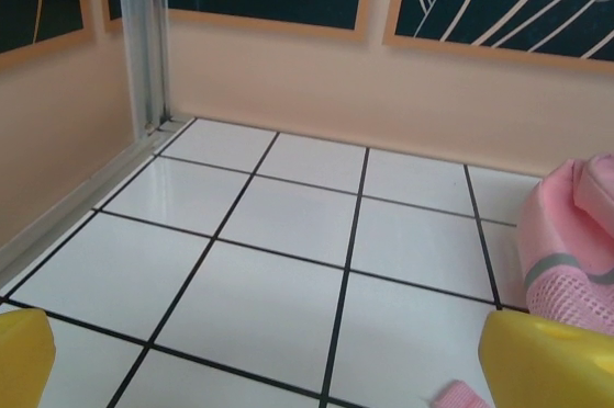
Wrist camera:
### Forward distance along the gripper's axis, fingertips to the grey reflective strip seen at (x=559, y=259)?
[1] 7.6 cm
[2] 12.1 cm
[2] 12.1 cm

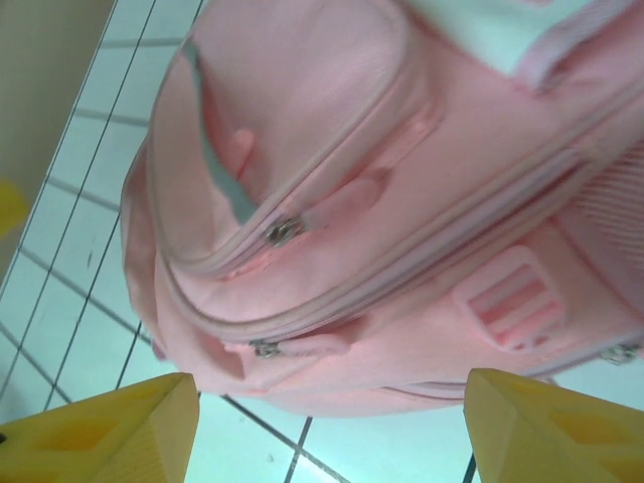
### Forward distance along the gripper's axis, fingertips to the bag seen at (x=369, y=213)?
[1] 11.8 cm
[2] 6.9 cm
[2] 6.9 cm

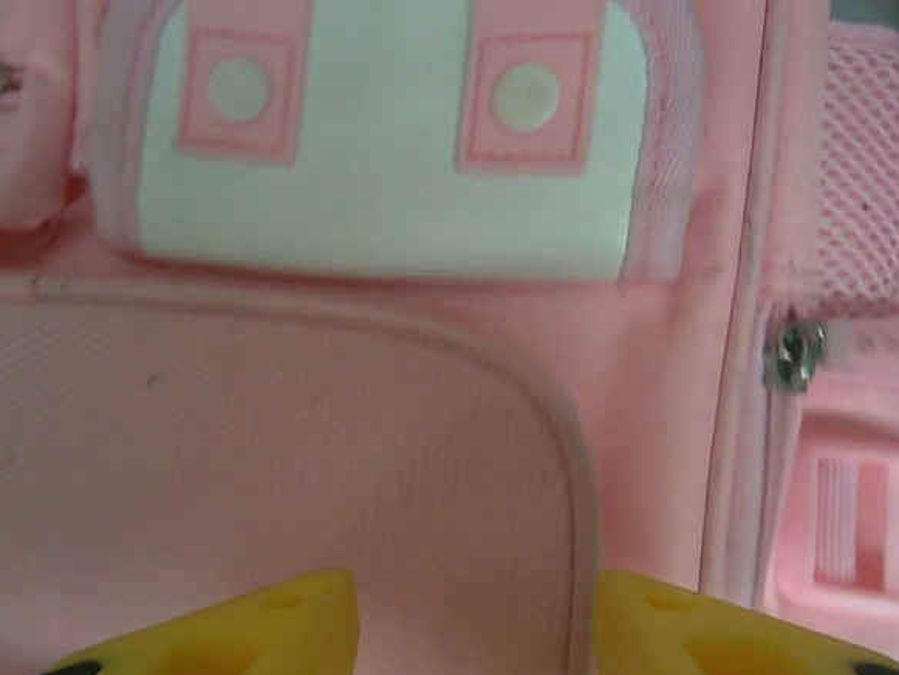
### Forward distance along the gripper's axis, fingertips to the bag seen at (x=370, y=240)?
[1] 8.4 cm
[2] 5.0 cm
[2] 5.0 cm

